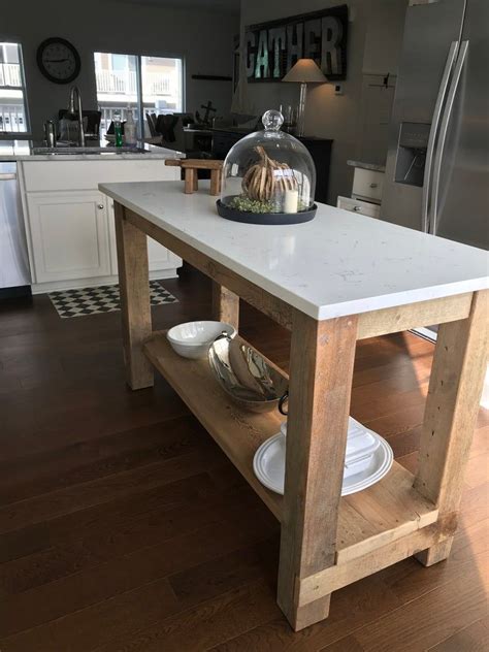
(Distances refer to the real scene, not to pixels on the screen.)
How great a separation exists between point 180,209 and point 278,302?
2.51 feet

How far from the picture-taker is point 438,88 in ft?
9.02

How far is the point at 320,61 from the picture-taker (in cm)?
534

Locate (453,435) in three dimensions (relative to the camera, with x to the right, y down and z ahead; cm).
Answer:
(55, 29, 141)

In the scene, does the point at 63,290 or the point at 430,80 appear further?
the point at 63,290

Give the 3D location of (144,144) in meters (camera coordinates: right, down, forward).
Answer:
(-0.81, -1.48, 4.40)

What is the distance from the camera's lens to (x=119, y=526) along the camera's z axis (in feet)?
5.54

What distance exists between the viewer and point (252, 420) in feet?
5.83

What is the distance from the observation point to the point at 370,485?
59.8 inches

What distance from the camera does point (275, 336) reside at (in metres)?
3.09

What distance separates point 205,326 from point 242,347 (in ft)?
0.95

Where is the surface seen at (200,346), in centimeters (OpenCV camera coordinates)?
(-18, 8, 218)

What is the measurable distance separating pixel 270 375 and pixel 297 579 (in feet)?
2.82

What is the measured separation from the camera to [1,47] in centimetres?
866

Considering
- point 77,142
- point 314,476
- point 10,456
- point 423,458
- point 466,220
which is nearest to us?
point 314,476

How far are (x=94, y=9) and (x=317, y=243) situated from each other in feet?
30.6

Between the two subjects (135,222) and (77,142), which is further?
(77,142)

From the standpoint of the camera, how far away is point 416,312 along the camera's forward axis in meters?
1.18

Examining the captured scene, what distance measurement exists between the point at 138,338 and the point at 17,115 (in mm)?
8342

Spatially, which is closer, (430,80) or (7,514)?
(7,514)

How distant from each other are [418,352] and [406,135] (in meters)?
1.21

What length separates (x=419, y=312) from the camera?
1.18 m

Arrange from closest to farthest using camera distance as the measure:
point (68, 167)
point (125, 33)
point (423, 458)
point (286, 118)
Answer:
1. point (423, 458)
2. point (68, 167)
3. point (286, 118)
4. point (125, 33)
